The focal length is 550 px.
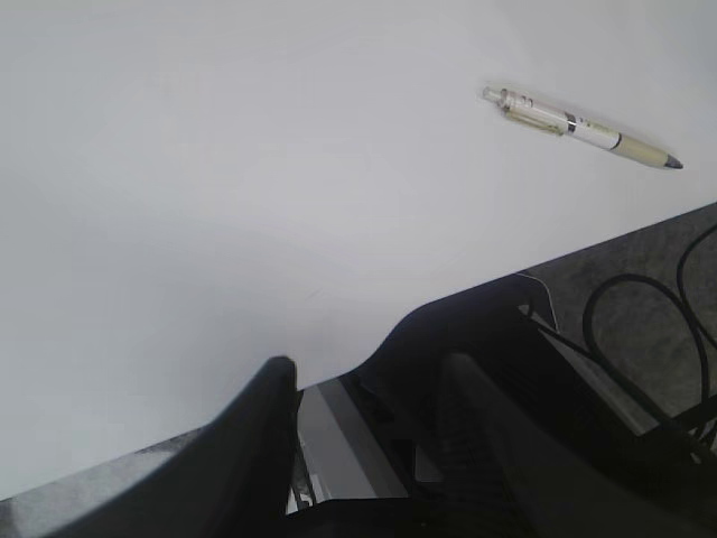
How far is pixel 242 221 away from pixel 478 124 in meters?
0.155

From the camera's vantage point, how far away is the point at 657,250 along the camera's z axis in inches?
51.46

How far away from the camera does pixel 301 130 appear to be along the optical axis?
317 millimetres

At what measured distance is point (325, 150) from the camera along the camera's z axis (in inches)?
12.63

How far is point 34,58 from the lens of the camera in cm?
28.6

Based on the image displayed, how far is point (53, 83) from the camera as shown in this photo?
288 mm

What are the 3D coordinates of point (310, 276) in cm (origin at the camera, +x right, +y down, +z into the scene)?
(-2.8, 1.5, 32.4)

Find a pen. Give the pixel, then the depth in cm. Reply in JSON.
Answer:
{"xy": [577, 127], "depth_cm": 35.2}

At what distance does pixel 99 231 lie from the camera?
0.976 feet

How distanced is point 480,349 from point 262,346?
0.476 metres

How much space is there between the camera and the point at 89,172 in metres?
0.295

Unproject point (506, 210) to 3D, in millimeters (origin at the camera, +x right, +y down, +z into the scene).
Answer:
(93, -26, 348)

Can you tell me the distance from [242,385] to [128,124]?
15.7cm

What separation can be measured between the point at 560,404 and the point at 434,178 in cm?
48.5

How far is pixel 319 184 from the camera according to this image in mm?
321

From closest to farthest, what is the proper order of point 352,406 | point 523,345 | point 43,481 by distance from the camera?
point 43,481 < point 523,345 < point 352,406

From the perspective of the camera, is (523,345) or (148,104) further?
(523,345)

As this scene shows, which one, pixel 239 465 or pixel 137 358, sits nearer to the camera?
pixel 239 465
